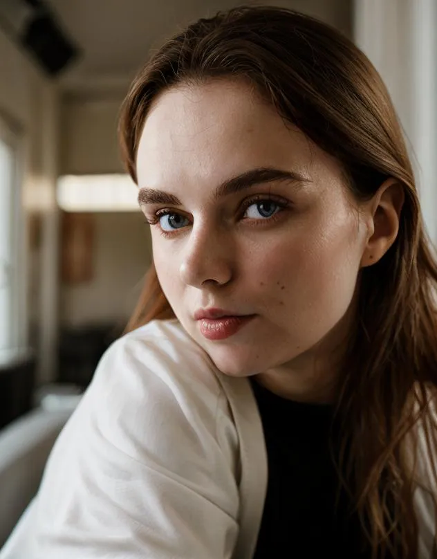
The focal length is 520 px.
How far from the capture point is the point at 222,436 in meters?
0.65

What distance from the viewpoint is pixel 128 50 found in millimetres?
3809

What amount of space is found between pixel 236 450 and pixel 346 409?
7.4 inches

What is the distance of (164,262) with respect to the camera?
65 cm

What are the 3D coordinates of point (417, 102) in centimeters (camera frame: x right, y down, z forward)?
(49, -44, 129)

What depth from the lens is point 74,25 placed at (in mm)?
3492

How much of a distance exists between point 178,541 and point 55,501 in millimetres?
165

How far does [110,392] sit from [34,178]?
3.56m

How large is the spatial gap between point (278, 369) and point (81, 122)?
160 inches

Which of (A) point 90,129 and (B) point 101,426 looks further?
(A) point 90,129

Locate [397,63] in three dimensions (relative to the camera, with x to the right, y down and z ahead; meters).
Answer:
(0.48, -0.58, 1.40)

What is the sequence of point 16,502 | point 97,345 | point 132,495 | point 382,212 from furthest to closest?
point 97,345, point 16,502, point 382,212, point 132,495

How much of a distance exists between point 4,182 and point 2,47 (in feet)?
2.76

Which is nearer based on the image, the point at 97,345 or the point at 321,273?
the point at 321,273

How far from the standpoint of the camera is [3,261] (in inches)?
136

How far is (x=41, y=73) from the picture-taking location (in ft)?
12.7

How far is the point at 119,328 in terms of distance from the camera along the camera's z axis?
13.5 feet

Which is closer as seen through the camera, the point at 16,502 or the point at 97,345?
the point at 16,502

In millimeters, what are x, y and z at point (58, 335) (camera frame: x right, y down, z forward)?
(-1291, 454, 4199)

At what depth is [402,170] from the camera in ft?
2.20

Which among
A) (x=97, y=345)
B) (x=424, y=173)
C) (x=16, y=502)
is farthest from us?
(x=97, y=345)

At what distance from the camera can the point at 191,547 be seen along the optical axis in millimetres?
559

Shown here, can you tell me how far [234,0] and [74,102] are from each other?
1.69 metres
